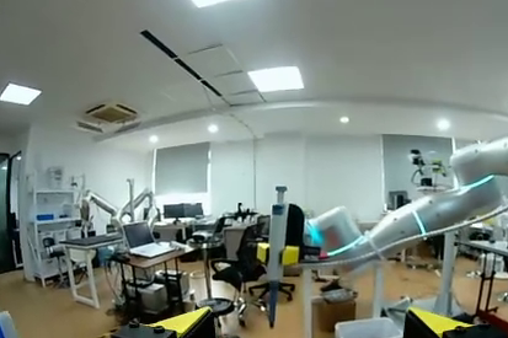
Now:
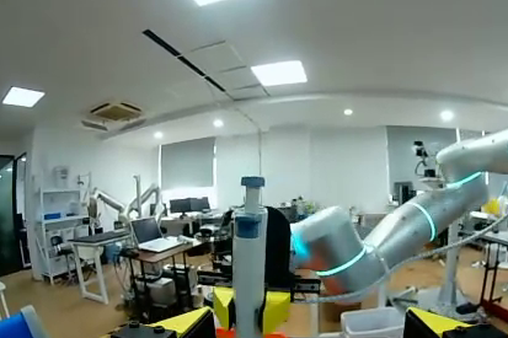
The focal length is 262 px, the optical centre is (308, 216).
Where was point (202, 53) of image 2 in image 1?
[199, 56]
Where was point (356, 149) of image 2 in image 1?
[351, 157]
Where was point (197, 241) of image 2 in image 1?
[189, 247]
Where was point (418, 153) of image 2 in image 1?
[415, 161]
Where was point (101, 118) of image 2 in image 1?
[96, 119]
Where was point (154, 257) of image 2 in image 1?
[146, 262]
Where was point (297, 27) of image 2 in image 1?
[295, 32]
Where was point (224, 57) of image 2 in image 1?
[221, 60]
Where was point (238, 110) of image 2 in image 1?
[233, 115]
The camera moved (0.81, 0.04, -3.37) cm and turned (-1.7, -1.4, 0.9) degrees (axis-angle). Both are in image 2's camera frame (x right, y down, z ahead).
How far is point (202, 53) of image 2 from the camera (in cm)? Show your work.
Match in image 1: (199, 56)
Lens distortion: too large to triangulate
Depth ~ 212.1 cm
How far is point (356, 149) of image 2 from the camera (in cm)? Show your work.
Match in image 1: (351, 157)
Lens distortion: small
Without the rotation = (351, 157) rotated by (1.7, 1.4, -0.9) degrees = (357, 148)
Shift in x = 357 - 356 = 1 px, too small to triangulate
Depth ~ 511.2 cm
